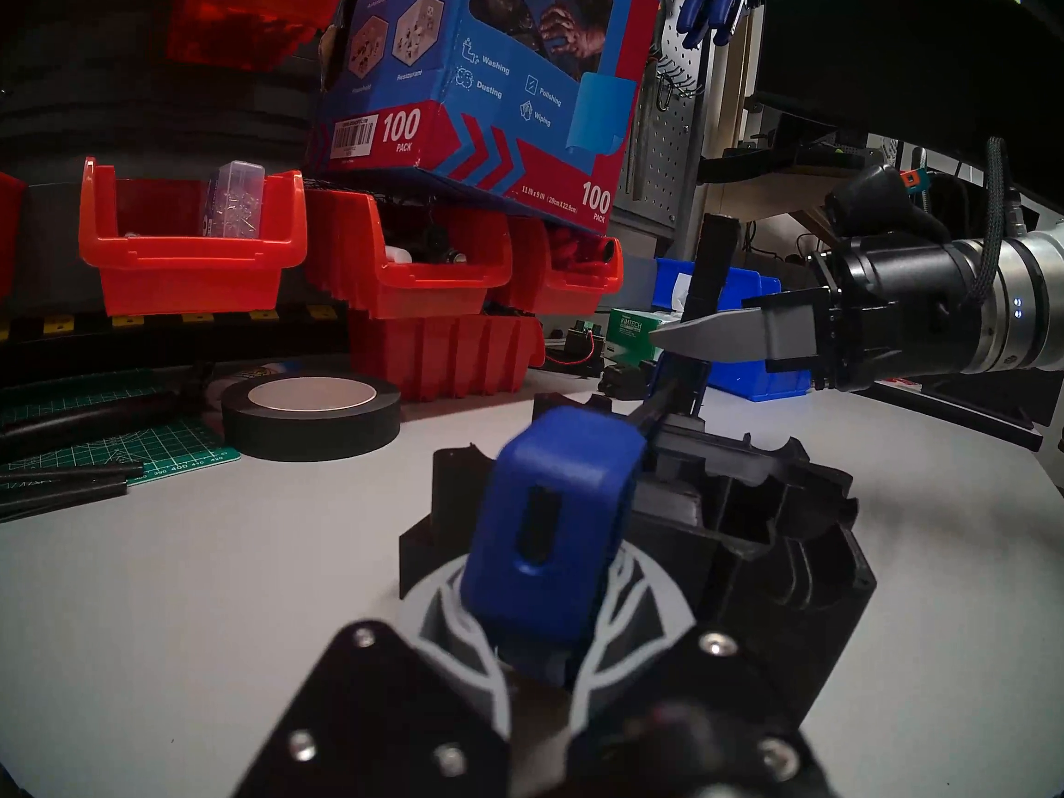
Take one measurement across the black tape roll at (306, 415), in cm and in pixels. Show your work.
Actual size ≈ 10.2 cm
Edges: (223, 416), (400, 416)
Size in the image = 400 − 223 = 177 px
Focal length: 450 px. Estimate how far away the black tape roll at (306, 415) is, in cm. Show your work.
Depth = focal length × actual size / size in the image = 450 × 10.2 / 177 = 25.9 cm
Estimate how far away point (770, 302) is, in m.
0.21
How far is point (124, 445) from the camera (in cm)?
22.3
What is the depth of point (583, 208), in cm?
32.5
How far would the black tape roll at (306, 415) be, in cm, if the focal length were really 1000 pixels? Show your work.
Depth = focal length × actual size / size in the image = 1000 × 10.2 / 177 = 57.6 cm
